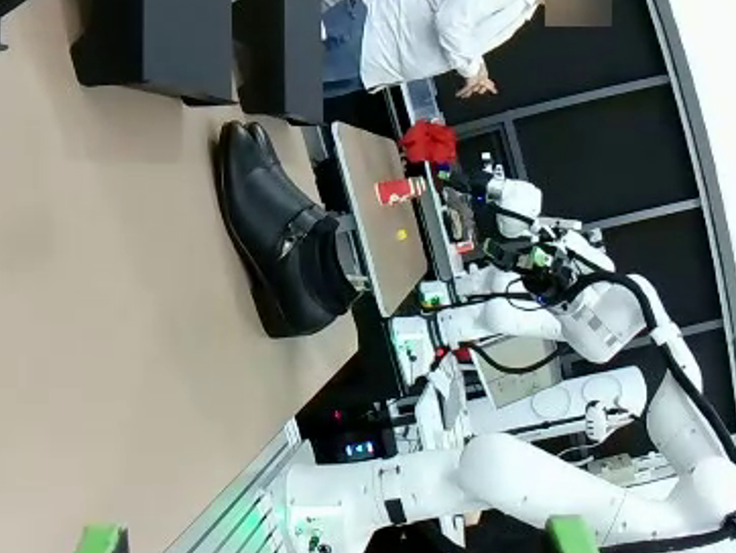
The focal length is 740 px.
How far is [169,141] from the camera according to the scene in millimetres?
747

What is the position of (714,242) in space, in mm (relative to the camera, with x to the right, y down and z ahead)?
(1973, -217, 3893)

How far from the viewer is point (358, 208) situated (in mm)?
2084

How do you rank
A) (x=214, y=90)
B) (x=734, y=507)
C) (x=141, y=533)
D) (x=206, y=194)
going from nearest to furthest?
(x=141, y=533), (x=214, y=90), (x=206, y=194), (x=734, y=507)

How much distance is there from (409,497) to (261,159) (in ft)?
1.83

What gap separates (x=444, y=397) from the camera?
245.2cm

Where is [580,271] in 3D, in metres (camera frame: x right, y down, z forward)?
(0.376, -0.012, 1.272)

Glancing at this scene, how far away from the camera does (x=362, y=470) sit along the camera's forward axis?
1141 mm

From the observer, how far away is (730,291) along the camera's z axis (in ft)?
12.68

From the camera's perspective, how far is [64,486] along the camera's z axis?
44.5cm

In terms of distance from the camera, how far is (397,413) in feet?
7.08

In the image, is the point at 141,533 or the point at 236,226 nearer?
the point at 141,533

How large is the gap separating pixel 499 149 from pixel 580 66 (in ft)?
2.27

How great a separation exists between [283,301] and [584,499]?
1.725 ft

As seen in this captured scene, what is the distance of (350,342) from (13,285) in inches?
33.14

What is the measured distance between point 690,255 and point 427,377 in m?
2.44

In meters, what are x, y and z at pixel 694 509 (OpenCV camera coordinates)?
(0.477, 0.329, 0.963)

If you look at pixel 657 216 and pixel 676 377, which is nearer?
pixel 676 377

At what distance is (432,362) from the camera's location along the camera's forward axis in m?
2.38

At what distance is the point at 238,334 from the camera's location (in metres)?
0.80

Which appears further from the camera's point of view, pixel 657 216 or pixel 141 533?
pixel 657 216

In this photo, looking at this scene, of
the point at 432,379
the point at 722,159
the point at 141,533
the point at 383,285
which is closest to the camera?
the point at 141,533

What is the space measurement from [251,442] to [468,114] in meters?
3.74
